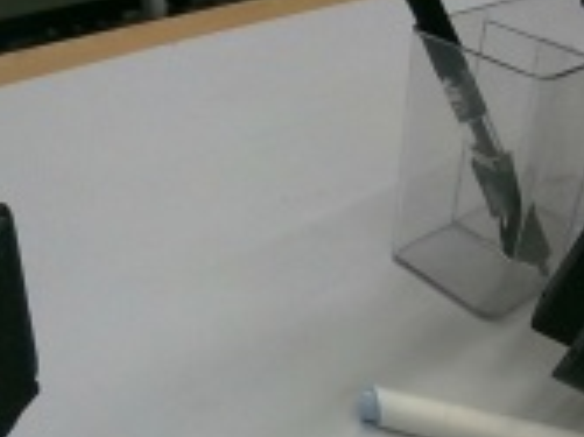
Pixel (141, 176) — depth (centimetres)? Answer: 38.9
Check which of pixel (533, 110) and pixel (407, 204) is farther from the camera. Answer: pixel (407, 204)
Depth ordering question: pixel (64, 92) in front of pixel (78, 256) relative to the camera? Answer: No.
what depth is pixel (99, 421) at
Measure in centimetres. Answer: 25.3
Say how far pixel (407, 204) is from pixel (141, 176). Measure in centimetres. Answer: 14.7
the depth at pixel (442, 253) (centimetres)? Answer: 30.2
